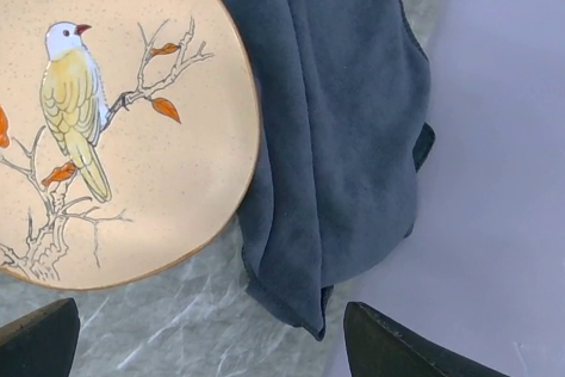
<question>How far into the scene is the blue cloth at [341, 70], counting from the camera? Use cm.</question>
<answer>34.6 cm</answer>
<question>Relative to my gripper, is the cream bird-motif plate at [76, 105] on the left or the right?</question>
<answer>Left</answer>
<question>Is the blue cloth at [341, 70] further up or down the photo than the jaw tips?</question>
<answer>Up</answer>
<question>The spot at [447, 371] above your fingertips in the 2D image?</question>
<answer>No</answer>
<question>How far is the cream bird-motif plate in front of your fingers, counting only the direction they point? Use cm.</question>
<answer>16.3 cm</answer>
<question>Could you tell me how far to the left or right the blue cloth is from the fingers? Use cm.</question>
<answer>Right: 8.9 cm</answer>
